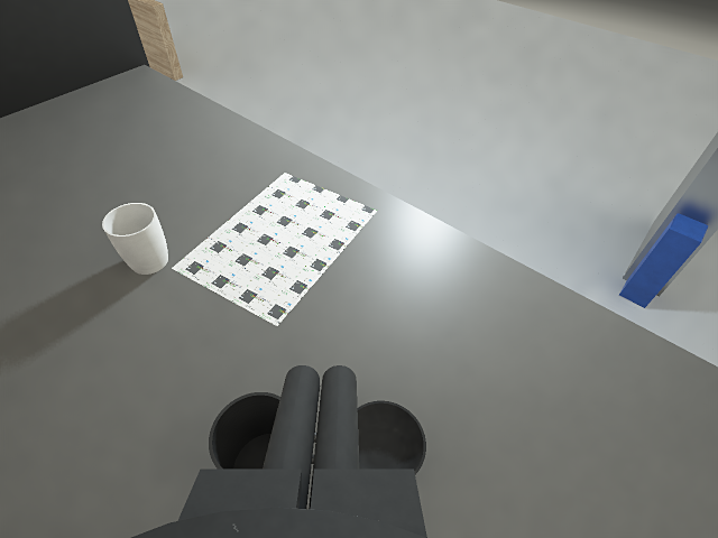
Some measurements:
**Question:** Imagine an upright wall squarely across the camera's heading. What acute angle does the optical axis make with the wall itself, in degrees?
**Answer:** 41

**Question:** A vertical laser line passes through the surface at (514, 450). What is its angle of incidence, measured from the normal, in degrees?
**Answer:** 0

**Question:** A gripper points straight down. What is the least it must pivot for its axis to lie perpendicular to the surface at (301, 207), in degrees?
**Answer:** 0

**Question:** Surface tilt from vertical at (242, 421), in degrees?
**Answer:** 0

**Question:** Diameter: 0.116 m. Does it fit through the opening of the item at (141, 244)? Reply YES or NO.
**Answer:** NO.

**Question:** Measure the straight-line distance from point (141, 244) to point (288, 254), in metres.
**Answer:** 0.218

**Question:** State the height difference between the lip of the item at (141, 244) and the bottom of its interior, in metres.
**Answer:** 0.088

